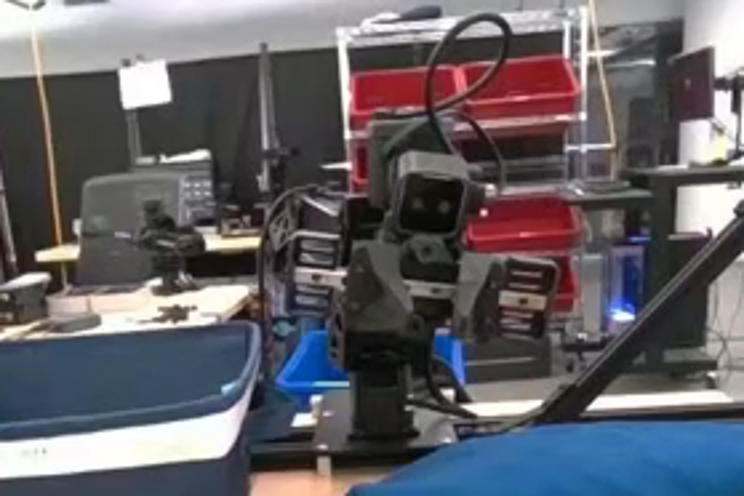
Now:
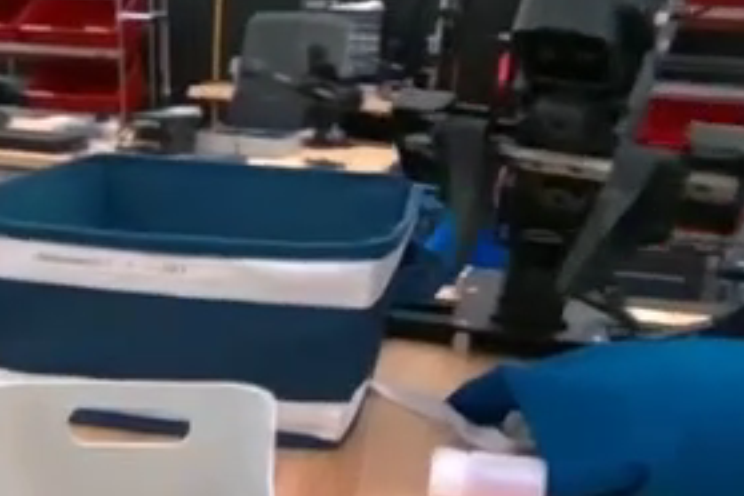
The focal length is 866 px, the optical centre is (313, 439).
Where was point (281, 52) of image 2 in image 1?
[119, 209]
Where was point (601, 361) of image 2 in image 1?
[446, 465]
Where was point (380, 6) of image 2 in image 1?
[206, 155]
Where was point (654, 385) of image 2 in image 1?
[496, 479]
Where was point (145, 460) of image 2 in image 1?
out of view
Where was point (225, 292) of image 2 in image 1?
[89, 465]
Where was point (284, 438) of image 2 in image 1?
out of view
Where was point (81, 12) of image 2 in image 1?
out of view
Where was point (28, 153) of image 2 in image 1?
out of view
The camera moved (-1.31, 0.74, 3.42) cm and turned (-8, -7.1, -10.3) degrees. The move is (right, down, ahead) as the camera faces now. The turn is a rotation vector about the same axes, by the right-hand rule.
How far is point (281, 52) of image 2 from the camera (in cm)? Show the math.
In image 1: (119, 209)
Lens distortion: small
Corrected for the turn = (119, 209) rotated by (8, 7.1, 10.3) degrees = (278, 56)
Shift in y = 56 - 52 = 4 px, too small to triangulate
Estimated depth ~ 263.4 cm
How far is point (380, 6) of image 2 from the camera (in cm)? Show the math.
In image 1: (206, 155)
Lens distortion: small
Corrected for the turn = (206, 155) rotated by (8, 7.1, 10.3) degrees = (377, 10)
Shift in y = 10 - 6 = 4 px, too small to triangulate
Estimated depth ~ 416.6 cm
